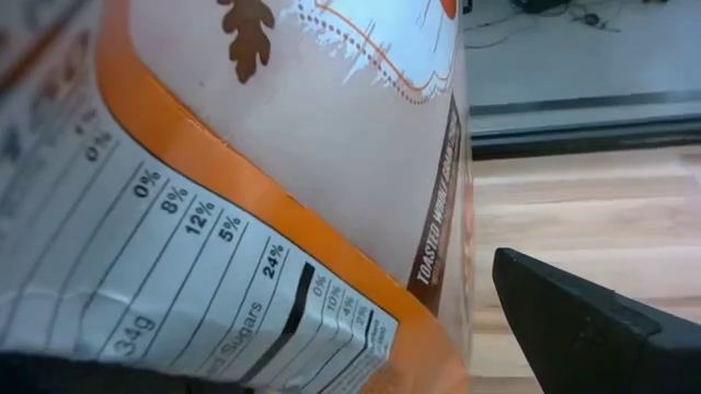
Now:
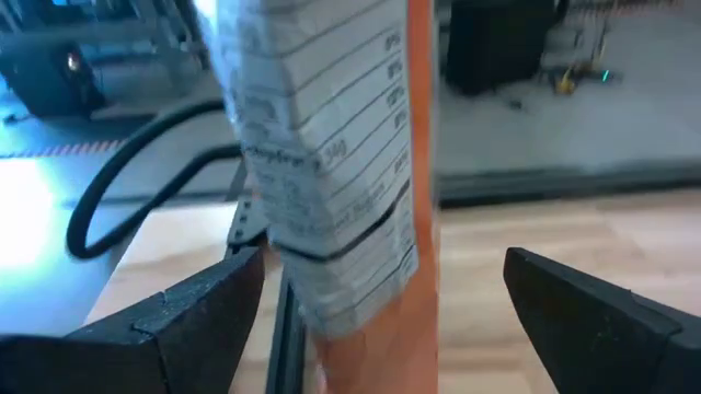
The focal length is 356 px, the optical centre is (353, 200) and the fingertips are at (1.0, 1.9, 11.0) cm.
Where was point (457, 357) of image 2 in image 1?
[493, 320]
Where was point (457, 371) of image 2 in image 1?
[492, 332]
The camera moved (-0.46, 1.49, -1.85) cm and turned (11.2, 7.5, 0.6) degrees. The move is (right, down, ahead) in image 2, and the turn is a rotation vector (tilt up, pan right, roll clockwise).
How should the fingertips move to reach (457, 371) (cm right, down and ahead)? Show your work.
Match in image 1: (492, 332)
Lens distortion: small
Corrected for the turn = (492, 332) rotated by (-11.2, -7.5, -0.6) degrees = (453, 409)
Parallax in y = 409 - 371 = 38 px
Pixels from centre = 409 - 200 = 209 px
Depth = (focal length · move down - pixels from centre · move ahead) / parallax = (356 · 1.49 - 209 · (-1.85)) / 38 = (530.44 - (-386.65)) / 38 = 917.09 / 38 = 24.1 cm
Right of the camera = (x - centre x) · depth / focal length = (457 - 353) · 24.1 / 356 = 7.0 cm
Down from the camera = (y - centre y) · depth / focal length = (371 - 200) · 24.1 / 356 = 11.6 cm
Offset = (right, down, depth) - fingertips = (7.0, 11.6, 24.1) - (1.0, 1.9, 11.0) = (6.0, 9.7, 13.1) cm
If I closed now, would that point be between the fingertips? no
